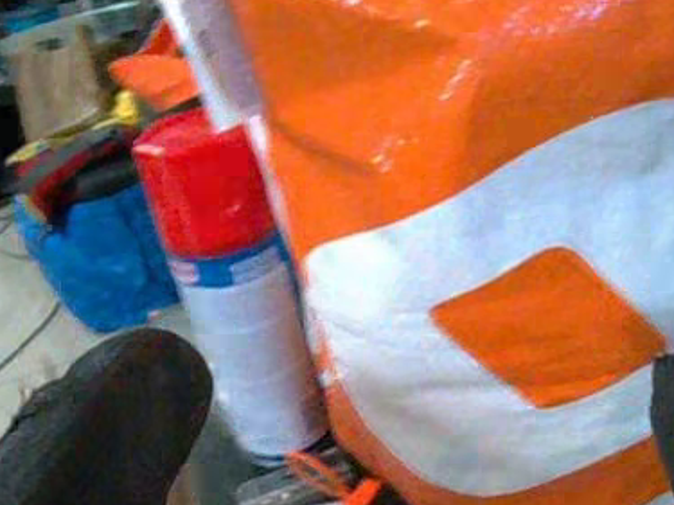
Is the red cap at pixel (207,191) in front of the spot at (450,279), as seen from the camera? True or false? false
If I'm looking through this camera, how far away is the spot at (195,363)? (Unit: millimetres) Leave out the unit. 99
Depth to the spot at (611,11), please. (Unit: millimetres) Leave out the unit. 196
Give me the range from the camera to the spot at (265,173). (Unit: millimetres) Leave out the unit. 293
How far does the spot at (606,367) lie from the point of view of this shot? (Unit: millimetres) Leave out the unit. 243
What's the distance from my viewpoint to the spot at (482,423)? (Unit: millimetres) Leave out the unit. 258
What depth does the camera see the spot at (419,20) at? (Unit: millimetres) Leave out the unit. 205
